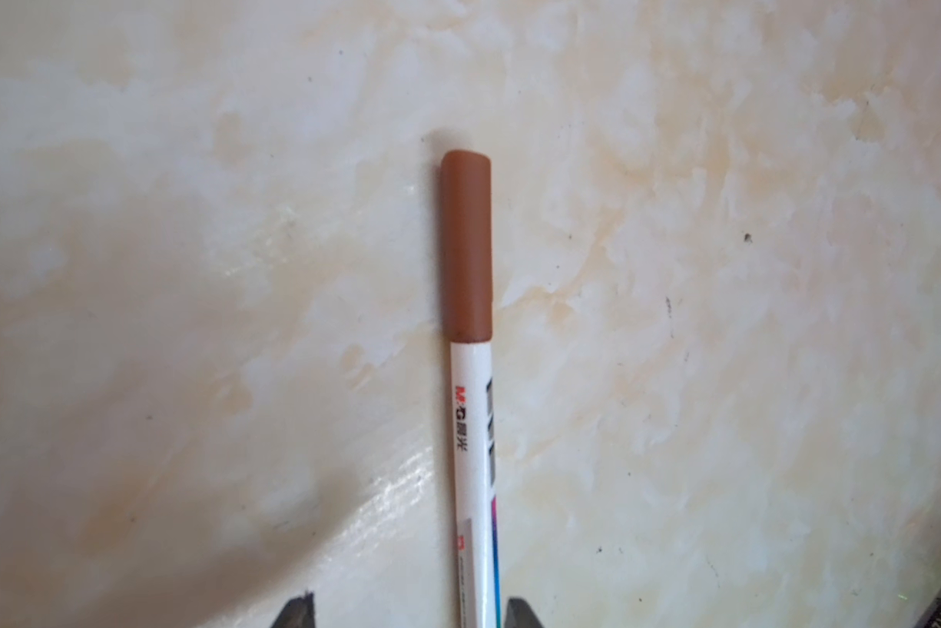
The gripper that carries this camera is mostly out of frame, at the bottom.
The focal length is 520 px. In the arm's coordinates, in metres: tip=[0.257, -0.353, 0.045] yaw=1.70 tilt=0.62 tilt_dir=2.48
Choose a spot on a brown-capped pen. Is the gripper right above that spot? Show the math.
Brown-capped pen: at (472, 433)
Where the gripper would land: (350, 547)
Gap right in the image: about 0.030 m
Gap up in the image: about 0.024 m
Image right, in the arm's axes = (cos(yaw), sin(yaw)) = (cos(1.70), sin(1.70)) = (-0.129, 0.992)
Image up, in the arm's axes = (-sin(yaw), cos(yaw)) = (-0.992, -0.129)
Move = gap right * image right + gap up * image up = 0.030 * (-0.129, 0.992) + 0.024 * (-0.992, -0.129) = (-0.028, 0.027) m
Goal = tip + move = (0.257, -0.353) + (-0.028, 0.027) = (0.229, -0.326) m
Distance to move = sqrt((-0.028)^2 + 0.027^2) = 0.039 m
Lined up (within 0.02 m)? 0.039 >= 0.02, so no
